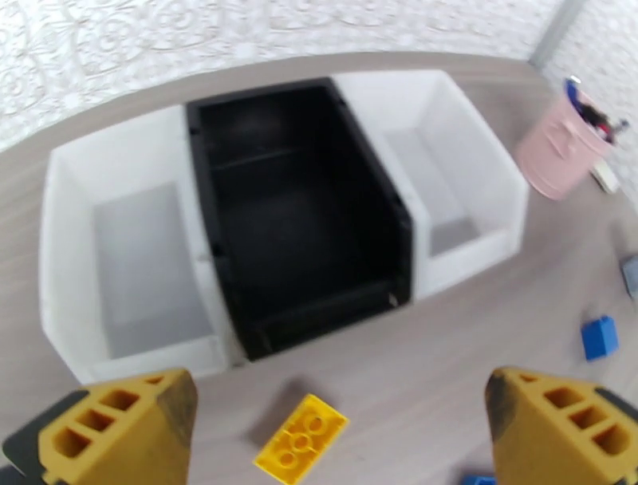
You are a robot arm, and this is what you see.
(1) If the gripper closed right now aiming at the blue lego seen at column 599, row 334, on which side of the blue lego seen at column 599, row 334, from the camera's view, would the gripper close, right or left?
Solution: left
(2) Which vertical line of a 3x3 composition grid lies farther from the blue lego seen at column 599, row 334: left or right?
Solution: left
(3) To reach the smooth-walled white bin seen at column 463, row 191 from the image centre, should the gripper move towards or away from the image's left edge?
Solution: away from
